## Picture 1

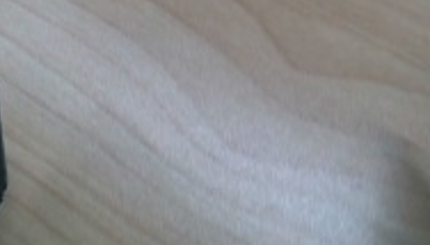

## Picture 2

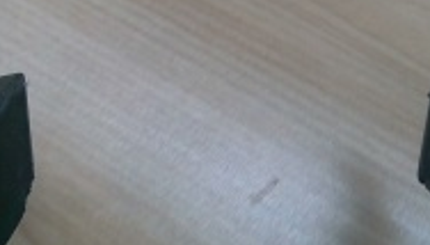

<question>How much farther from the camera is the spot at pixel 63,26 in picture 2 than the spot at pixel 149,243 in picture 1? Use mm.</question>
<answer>30 millimetres</answer>
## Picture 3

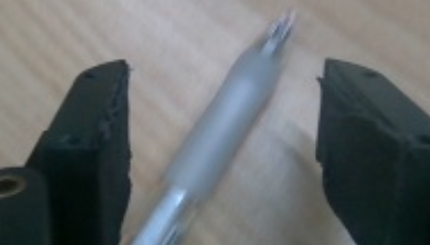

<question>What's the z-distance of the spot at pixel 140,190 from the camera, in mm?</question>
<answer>124 millimetres</answer>
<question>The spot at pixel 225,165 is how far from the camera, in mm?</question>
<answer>120 millimetres</answer>
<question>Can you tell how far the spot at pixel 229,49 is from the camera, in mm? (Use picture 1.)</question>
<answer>121 millimetres</answer>
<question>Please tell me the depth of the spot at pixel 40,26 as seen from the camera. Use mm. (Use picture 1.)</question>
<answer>122 millimetres</answer>
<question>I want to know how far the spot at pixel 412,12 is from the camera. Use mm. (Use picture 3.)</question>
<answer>136 millimetres</answer>
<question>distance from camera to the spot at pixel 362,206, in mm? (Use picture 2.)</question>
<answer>122 millimetres</answer>
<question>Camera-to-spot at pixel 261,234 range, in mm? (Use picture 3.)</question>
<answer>120 millimetres</answer>
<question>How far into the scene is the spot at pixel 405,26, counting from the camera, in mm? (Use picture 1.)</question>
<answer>124 millimetres</answer>
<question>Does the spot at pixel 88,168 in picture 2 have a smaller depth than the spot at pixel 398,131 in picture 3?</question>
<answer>no</answer>
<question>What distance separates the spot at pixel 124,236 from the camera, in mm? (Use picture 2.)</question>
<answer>118 millimetres</answer>
